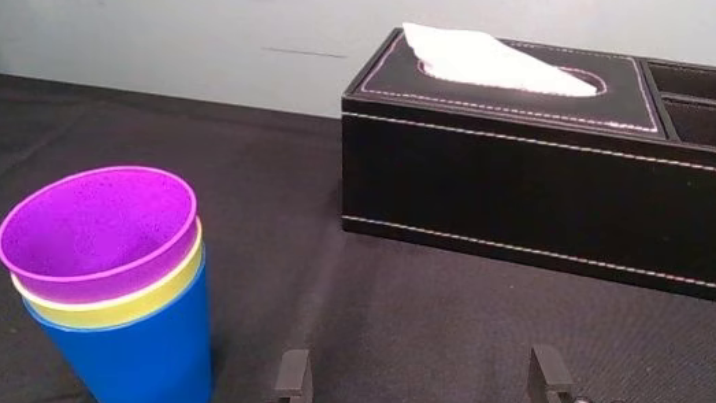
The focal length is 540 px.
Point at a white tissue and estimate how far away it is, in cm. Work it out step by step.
Pixel: (455, 55)
Endpoints: (496, 87), (502, 43)
Size in the image = √((502 - 496)² + (87 - 43)²) = 44 px
Physical size ≈ 2.7 cm
Distance from the camera = focal length · physical size / size in the image = 540 · 2.7 / 44 = 33.1 cm
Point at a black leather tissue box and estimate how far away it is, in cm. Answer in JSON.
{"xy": [661, 181], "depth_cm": 27.5}
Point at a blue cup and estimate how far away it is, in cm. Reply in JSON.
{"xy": [144, 366], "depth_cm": 19.3}
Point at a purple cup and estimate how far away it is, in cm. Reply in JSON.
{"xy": [99, 233], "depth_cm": 21.8}
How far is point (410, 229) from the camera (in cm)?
33.6
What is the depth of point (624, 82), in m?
0.33
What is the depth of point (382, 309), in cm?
29.8
